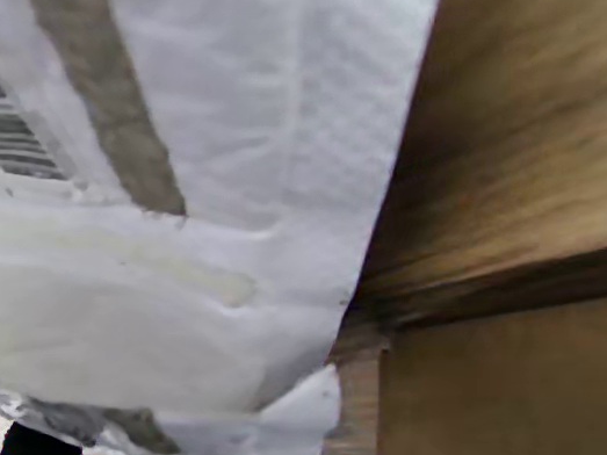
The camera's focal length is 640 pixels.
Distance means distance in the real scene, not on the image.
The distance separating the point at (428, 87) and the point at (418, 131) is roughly 0.7 centimeters.
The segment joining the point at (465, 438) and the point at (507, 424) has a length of 0.7 centimeters.
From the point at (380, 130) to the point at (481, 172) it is 1.8 centimeters.
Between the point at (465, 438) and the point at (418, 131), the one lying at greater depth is the point at (465, 438).
